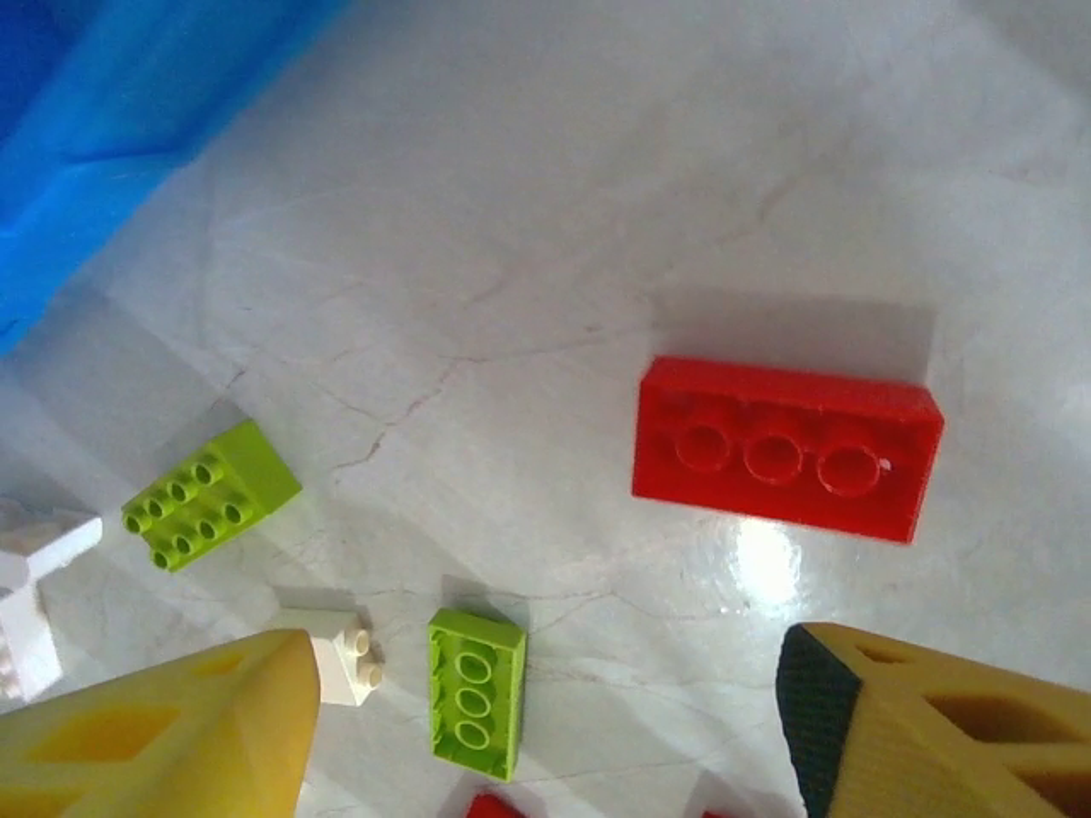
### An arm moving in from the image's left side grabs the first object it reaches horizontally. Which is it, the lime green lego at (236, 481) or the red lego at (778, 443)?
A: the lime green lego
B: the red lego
A

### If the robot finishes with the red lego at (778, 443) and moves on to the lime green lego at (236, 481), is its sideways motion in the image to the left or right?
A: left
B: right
A

